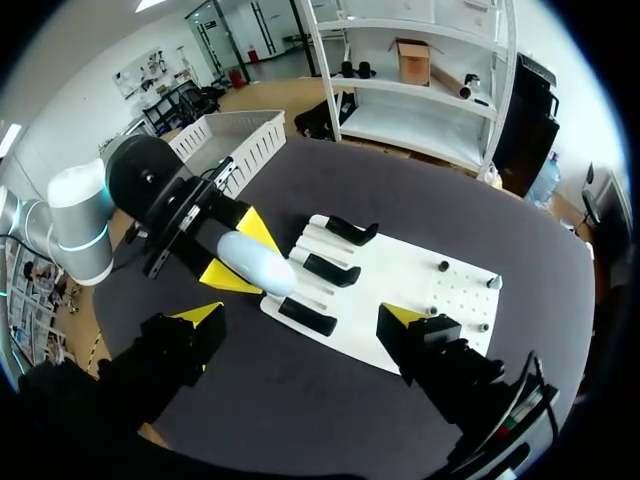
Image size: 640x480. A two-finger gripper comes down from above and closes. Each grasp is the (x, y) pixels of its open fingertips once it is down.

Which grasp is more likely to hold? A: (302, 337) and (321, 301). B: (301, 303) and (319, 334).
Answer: A

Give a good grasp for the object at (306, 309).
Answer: [[301, 334], [318, 302]]

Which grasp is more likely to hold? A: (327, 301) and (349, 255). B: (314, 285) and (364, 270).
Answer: A

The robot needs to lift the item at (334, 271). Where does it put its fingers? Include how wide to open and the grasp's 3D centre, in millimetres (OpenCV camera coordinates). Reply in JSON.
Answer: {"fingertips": [[324, 290], [339, 260]], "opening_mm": 42, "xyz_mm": [30, 51, 251]}

